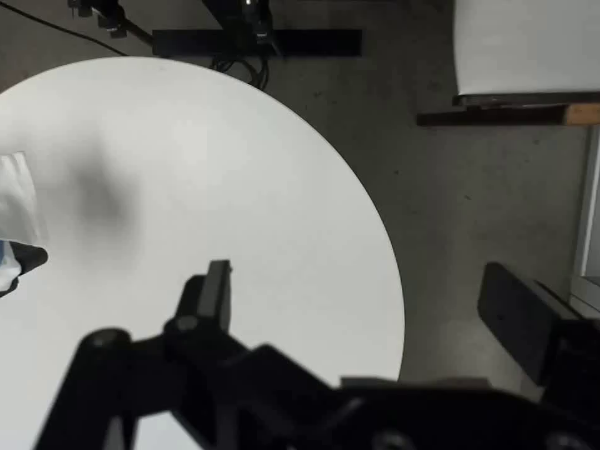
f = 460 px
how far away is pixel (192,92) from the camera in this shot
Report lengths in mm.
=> Approximately 702 millimeters.
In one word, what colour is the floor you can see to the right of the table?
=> Grey
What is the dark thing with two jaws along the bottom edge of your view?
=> It is a black gripper, seen up close and slightly blurred.
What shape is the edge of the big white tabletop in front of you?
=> The tabletop has a rounded, circular edge.
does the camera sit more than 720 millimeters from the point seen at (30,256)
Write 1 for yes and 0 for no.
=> 0
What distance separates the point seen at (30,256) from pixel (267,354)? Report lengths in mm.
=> approx 563 millimeters
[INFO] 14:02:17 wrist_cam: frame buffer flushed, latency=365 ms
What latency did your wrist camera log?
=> The logged latency was 365 ms.
